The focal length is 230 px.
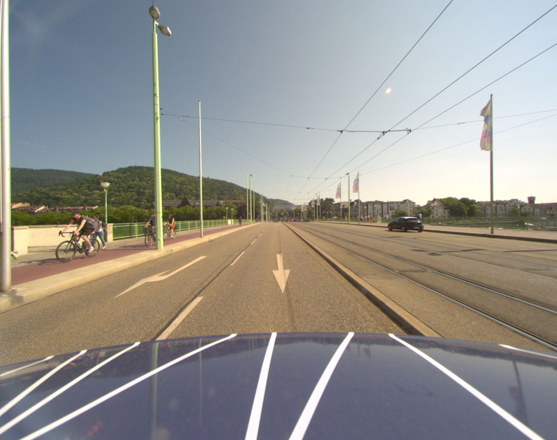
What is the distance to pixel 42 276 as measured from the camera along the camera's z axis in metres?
6.06

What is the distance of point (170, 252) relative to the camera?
10.5 metres

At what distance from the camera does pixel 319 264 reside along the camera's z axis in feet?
25.2

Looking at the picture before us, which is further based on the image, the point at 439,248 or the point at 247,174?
the point at 247,174

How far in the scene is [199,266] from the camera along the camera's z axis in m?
7.99

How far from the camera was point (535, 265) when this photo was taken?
6.83 meters

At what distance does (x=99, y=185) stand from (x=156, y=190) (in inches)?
211

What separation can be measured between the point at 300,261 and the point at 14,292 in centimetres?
741

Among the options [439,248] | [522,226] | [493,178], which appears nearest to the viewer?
[439,248]

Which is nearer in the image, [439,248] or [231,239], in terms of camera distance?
[439,248]

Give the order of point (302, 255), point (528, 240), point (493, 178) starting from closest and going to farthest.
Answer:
point (302, 255), point (528, 240), point (493, 178)

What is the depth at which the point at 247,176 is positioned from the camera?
140 ft

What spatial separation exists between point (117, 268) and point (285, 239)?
1073 cm

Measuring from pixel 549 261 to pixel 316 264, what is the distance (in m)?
7.97

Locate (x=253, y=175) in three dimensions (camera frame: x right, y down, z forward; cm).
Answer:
(-550, -963, 4925)

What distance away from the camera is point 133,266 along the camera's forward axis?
25.0 ft

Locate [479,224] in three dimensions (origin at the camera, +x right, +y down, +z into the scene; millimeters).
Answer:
(19877, 443, 22902)

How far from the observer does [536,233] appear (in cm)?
1631

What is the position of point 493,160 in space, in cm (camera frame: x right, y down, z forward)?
(1523, -424, 1643)

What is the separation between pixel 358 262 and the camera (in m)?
7.58

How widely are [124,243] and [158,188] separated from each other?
5.76 metres

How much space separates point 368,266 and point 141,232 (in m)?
16.2

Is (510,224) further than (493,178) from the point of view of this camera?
Yes
